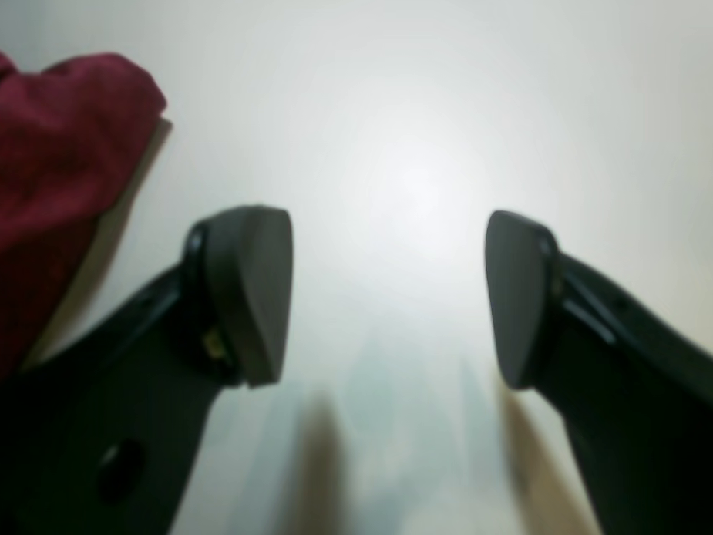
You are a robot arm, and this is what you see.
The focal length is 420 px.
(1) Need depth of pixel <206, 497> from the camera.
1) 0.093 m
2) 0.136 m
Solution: 2
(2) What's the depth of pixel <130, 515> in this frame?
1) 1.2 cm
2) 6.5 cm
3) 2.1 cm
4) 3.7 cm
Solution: 2
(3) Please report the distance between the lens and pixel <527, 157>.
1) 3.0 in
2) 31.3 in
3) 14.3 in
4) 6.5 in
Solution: 4
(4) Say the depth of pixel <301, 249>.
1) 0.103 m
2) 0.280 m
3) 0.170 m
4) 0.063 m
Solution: 3
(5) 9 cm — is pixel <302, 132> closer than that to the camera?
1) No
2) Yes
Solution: 1
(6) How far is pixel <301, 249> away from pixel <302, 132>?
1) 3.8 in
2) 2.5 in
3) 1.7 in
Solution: 2
